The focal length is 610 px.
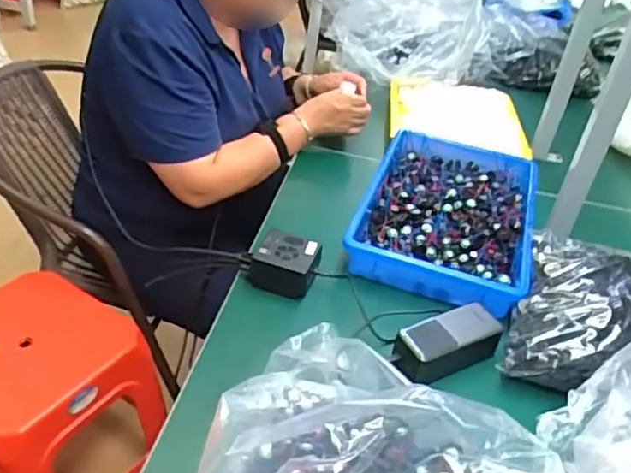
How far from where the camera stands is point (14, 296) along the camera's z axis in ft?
3.75

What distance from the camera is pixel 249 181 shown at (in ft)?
3.53

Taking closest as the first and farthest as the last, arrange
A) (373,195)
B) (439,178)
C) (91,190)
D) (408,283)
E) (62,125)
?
(408,283), (373,195), (439,178), (91,190), (62,125)

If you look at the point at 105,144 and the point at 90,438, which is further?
the point at 90,438

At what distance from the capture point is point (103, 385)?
1020mm

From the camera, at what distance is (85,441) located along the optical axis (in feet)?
4.84

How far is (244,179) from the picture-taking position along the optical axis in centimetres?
107.1

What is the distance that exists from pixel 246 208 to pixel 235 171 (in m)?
0.07

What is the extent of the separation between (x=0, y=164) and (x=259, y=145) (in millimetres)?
552

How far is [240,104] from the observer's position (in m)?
1.11

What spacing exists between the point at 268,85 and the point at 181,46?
35.4cm

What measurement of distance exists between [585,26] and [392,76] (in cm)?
43.5

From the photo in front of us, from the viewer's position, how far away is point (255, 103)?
3.841 ft

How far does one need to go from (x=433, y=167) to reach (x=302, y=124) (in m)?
0.25

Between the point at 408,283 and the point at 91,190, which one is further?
the point at 91,190

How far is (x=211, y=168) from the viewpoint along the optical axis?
103.8 centimetres

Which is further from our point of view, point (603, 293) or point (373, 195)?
point (373, 195)

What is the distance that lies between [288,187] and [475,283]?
0.40m

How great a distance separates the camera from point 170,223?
1.13 meters

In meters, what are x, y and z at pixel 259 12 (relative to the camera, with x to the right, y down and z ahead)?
(-0.107, -0.433, 1.179)

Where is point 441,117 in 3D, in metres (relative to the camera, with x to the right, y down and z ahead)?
(0.270, -0.255, 1.313)

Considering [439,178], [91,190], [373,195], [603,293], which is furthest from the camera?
[91,190]

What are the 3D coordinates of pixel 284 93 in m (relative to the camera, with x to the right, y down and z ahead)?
(-0.067, -0.312, 1.336)
